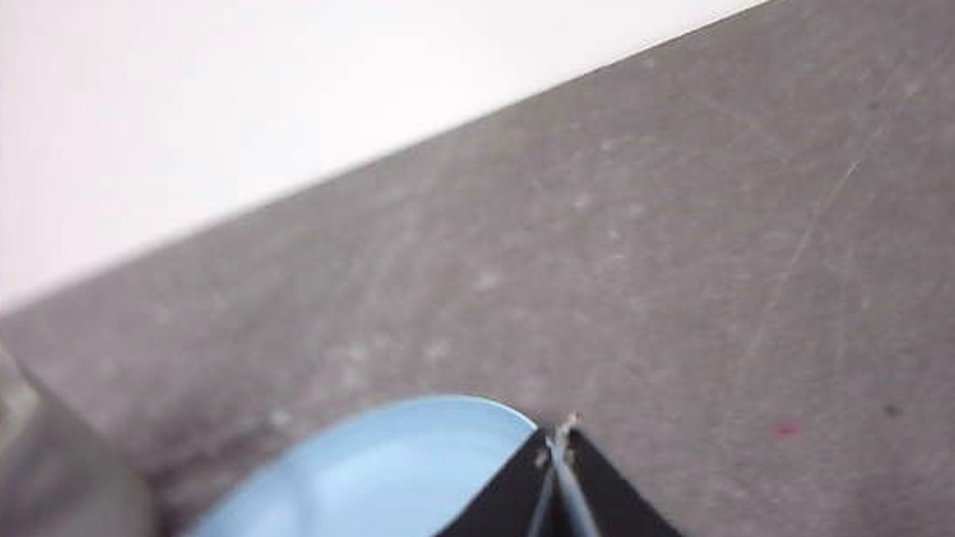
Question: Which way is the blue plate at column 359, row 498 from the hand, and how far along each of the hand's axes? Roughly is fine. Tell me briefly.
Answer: Approximately 90 mm left, 143 mm down and 186 mm forward.

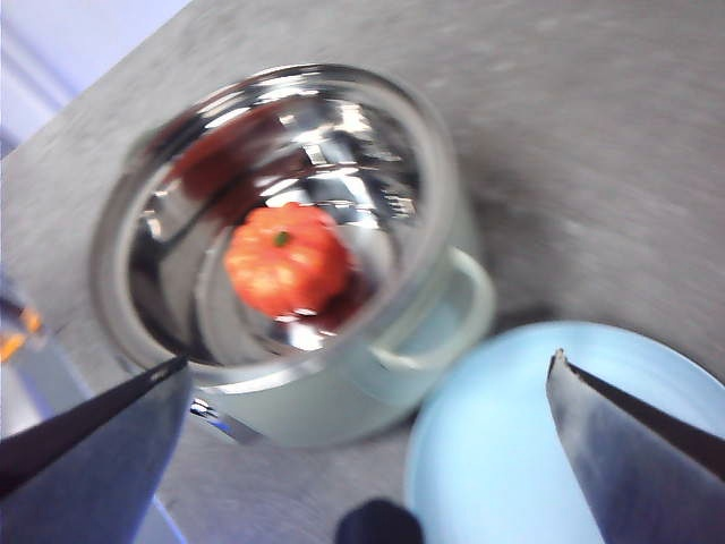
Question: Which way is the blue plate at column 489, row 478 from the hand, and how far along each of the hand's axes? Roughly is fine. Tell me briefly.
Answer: Approximately 74 mm right, 165 mm down and 136 mm forward.

